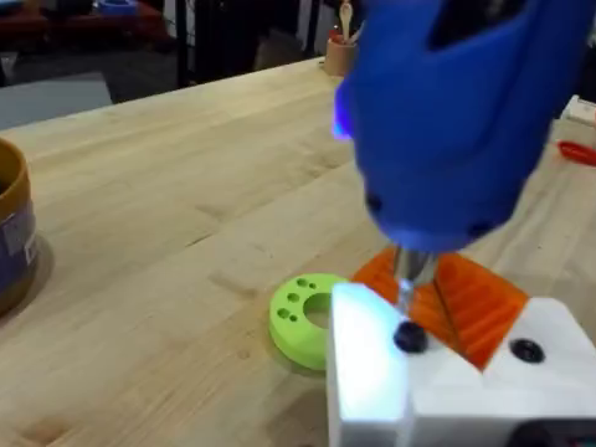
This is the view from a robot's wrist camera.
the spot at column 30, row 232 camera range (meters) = 0.33
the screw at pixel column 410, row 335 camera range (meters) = 0.11
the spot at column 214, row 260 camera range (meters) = 0.40
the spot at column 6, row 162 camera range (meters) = 0.35
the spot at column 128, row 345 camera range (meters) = 0.32
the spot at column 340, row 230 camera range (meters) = 0.46
